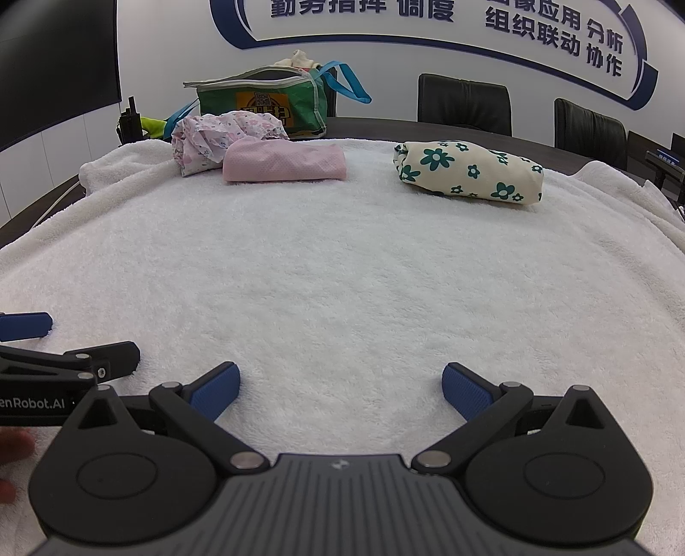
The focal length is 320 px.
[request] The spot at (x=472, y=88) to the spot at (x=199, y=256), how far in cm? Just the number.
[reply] 143.5
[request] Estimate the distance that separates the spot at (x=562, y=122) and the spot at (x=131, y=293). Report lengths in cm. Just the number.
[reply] 160.9
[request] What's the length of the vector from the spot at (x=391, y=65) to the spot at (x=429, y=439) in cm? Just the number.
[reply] 252.8
